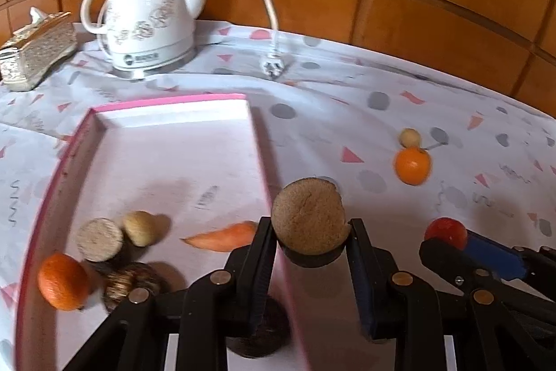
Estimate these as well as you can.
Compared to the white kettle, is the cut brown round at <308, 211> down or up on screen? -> Down
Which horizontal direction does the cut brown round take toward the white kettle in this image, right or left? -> Left
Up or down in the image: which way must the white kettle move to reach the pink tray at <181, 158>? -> Down
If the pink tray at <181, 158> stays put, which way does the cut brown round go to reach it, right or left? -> Left
